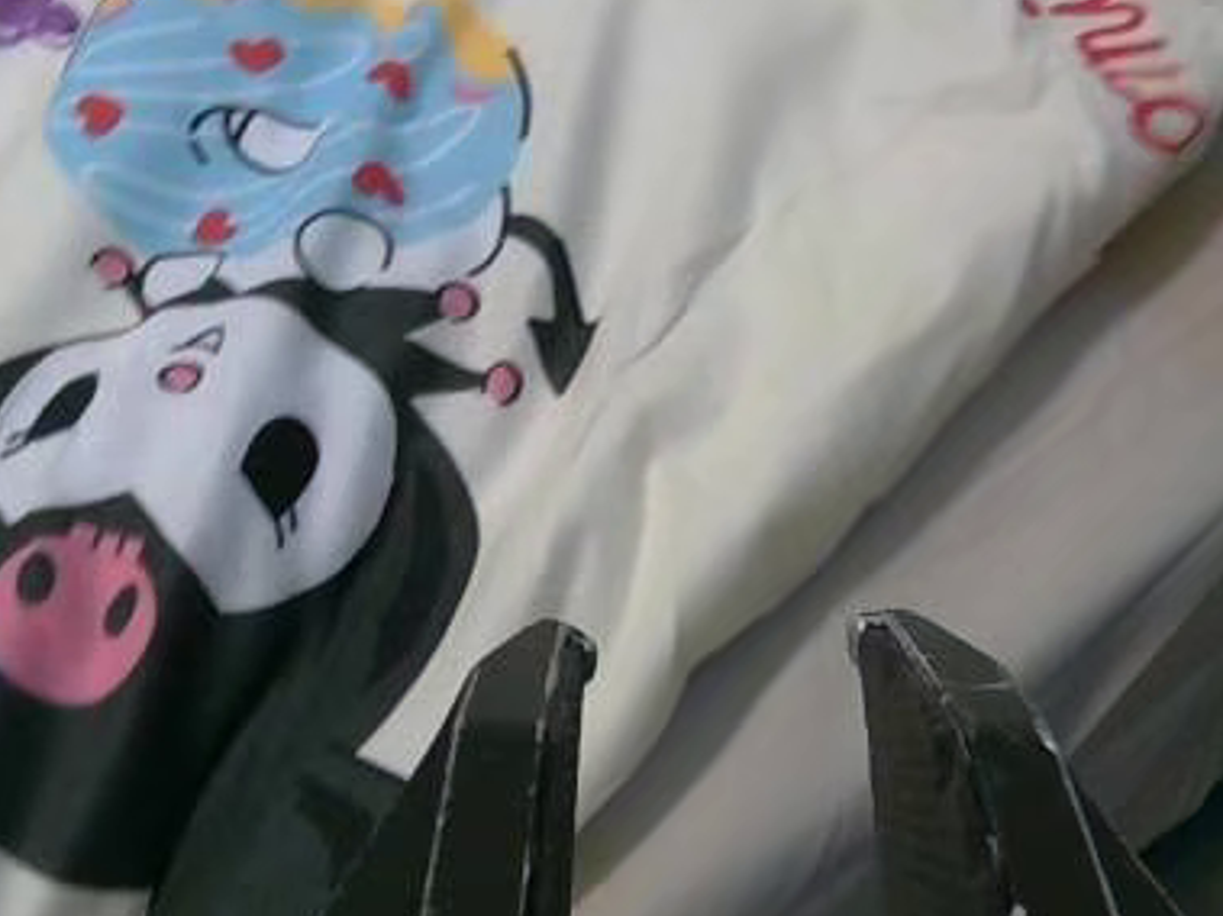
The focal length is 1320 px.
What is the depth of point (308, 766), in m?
0.275
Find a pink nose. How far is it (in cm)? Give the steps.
Location: (69, 611)
Endpoints: (30, 691), (109, 532)
Span in the image = √((109 − 30)² + (691 − 532)²) = 178 px
True span ≈ 3.7 cm
Depth = focal length × true span / span in the image = 1320 × 3.7 / 178 = 27.4 cm
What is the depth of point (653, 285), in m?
0.320
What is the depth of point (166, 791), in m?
0.276
